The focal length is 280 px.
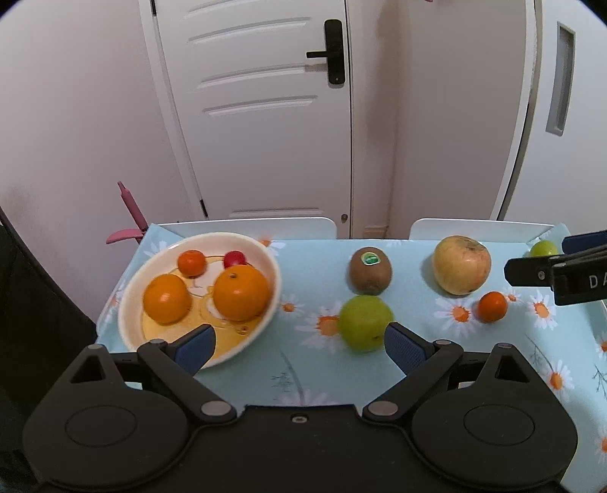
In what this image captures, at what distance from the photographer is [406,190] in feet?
3.337

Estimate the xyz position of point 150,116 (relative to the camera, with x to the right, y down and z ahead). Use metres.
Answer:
(-0.641, -0.624, 0.975)

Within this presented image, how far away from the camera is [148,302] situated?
0.925 ft

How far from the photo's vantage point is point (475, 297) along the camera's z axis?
11.92 inches

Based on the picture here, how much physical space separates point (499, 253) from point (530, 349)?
6.35 inches

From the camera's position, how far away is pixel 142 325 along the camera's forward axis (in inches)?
11.94

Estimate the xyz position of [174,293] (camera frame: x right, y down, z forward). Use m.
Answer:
(-0.139, 0.035, 0.291)

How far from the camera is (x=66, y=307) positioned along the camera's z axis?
0.444m

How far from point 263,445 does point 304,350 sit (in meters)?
0.238

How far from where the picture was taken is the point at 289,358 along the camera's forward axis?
27.6 cm

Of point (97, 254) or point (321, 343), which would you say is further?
point (97, 254)

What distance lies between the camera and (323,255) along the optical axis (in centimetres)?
37.5

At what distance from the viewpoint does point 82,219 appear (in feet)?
2.228

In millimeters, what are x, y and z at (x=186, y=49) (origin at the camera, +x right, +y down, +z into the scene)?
(-473, -888, 858)

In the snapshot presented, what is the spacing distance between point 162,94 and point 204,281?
1.112 metres

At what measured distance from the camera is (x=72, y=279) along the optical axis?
64.2 cm

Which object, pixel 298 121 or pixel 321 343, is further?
pixel 298 121

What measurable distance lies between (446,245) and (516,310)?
13.6cm

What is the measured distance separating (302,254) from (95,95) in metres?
0.910

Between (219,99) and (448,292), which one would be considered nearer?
(448,292)

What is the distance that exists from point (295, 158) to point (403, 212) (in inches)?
21.01

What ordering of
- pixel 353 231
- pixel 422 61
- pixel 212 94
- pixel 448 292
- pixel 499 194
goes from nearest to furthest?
pixel 448 292 < pixel 499 194 < pixel 422 61 < pixel 212 94 < pixel 353 231

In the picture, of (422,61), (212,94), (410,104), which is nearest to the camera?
(422,61)
